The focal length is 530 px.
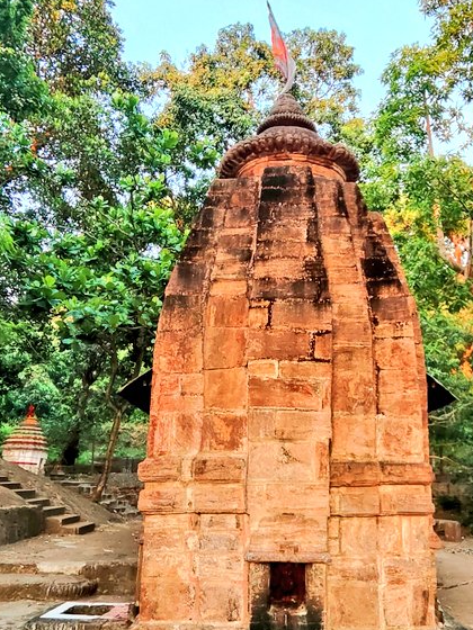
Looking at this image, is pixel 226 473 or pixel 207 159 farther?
pixel 207 159

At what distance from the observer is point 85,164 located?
595 inches

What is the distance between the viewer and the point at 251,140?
6.13m

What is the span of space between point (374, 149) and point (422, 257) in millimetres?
3922

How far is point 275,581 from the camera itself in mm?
4421

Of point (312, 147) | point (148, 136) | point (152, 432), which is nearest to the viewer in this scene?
point (152, 432)

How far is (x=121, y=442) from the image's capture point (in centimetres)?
2311

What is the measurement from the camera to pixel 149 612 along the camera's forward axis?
395 centimetres

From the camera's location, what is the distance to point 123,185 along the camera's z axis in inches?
423

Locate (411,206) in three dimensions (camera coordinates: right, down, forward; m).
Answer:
(4.11, -2.51, 12.24)

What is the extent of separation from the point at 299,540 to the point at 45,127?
15562 mm

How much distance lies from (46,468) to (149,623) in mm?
14965

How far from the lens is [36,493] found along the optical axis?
1216 centimetres

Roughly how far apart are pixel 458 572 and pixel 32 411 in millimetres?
12365

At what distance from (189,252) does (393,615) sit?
11.4 feet

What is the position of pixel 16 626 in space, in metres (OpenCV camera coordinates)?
(-2.20, 3.15, 5.38)

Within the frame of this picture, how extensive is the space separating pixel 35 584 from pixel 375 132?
12333mm

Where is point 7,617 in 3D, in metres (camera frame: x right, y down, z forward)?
(-2.49, 3.32, 5.86)

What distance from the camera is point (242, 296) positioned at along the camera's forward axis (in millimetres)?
4683

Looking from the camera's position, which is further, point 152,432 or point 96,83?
point 96,83

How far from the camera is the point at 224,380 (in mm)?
4414

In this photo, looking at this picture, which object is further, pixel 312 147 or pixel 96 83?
pixel 96 83

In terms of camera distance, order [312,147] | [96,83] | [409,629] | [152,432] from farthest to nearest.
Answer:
[96,83]
[312,147]
[152,432]
[409,629]
